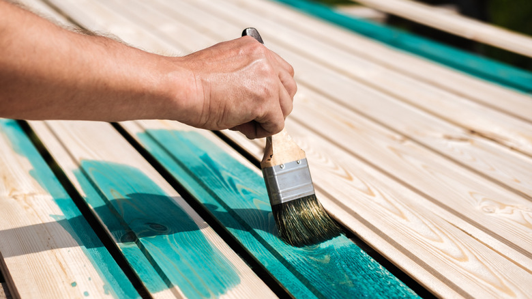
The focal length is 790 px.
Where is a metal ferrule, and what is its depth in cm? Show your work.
Location: (288, 181)
Endpoints: (266, 187), (309, 176)
Apparent span = sqrt((309 - 266)^2 + (187 - 176)^2) = 44 px
Physical span: about 4.0 cm
Distance from the camera = focal length * physical span / apparent span = 790 * 4.0 / 44 = 71.8 cm
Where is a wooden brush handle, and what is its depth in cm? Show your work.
Location: (279, 140)
Endpoints: (250, 27), (284, 162)
Apparent span = sqrt((284 - 250)^2 + (162 - 27)^2) = 139 px
Physical span: about 12.6 cm
Distance from the camera = focal length * physical span / apparent span = 790 * 12.6 / 139 = 71.6 cm
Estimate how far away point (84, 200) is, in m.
0.755
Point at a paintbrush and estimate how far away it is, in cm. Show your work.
Location: (293, 190)
Endpoints: (242, 32), (309, 243)
Apparent span = sqrt((309 - 242)^2 + (243 - 32)^2) = 221 px
Physical span: about 19.9 cm
Distance from the camera = focal length * physical span / apparent span = 790 * 19.9 / 221 = 71.1 cm
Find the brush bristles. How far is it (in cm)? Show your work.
Location: (304, 222)
Endpoints: (271, 210), (341, 232)
Apparent span = sqrt((341 - 271)^2 + (232 - 210)^2) = 73 px
Physical span: about 6.6 cm
Distance from the camera = focal length * physical span / apparent span = 790 * 6.6 / 73 = 71.4 cm
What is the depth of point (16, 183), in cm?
77.2
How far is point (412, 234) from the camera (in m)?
0.723
